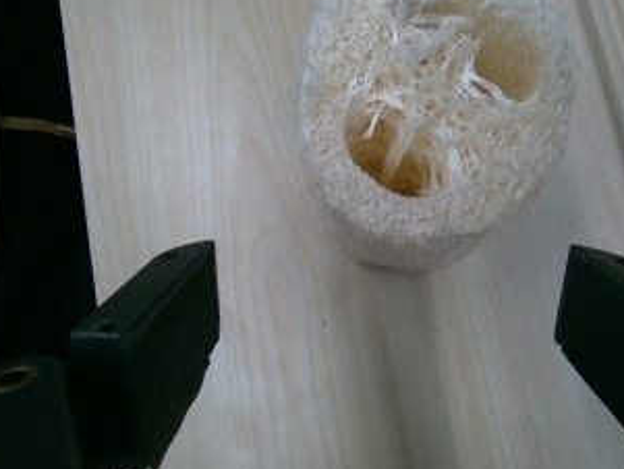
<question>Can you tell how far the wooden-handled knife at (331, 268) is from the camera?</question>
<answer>I can't see the wooden-handled knife here.</answer>
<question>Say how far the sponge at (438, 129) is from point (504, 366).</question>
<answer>Roughly 10.3 centimetres in a straight line.</answer>
